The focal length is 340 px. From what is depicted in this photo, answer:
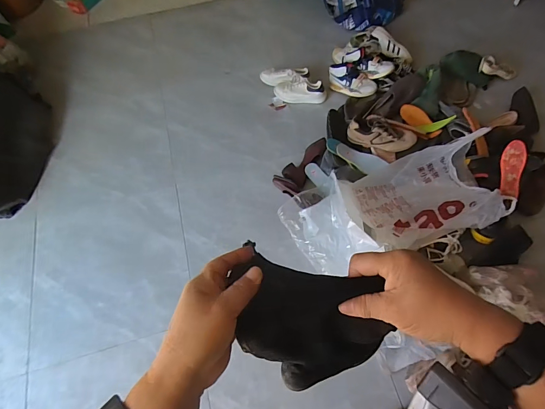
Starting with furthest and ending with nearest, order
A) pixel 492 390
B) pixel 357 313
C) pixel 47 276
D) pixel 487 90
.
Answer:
pixel 487 90
pixel 47 276
pixel 357 313
pixel 492 390

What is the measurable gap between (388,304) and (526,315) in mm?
1034

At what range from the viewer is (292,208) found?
133.2 cm

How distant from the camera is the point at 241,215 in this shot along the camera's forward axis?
54.49 inches

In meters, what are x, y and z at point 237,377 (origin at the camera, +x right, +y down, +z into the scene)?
(-0.114, 0.569, 1.143)

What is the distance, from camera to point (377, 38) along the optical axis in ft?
5.186

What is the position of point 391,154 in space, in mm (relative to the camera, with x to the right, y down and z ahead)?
(468, -196, 1321)

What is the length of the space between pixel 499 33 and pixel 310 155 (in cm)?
119.2

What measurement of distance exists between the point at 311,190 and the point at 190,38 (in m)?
1.070

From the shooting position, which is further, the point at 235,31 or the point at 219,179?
the point at 235,31

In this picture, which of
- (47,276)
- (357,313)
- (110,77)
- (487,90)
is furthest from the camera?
(110,77)

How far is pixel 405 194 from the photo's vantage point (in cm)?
117.3

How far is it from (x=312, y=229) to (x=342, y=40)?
3.316 feet

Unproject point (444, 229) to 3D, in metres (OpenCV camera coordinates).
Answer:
(0.567, 0.083, 1.099)

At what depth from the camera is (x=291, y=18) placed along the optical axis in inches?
69.70

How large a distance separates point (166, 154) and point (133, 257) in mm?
470

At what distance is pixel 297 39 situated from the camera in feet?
5.743

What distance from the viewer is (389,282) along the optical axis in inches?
11.51

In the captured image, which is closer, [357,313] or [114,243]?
[357,313]

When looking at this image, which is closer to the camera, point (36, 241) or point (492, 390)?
point (492, 390)

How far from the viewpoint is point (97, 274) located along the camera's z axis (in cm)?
131.8

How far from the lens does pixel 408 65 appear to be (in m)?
1.545

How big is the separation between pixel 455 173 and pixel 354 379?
755 mm
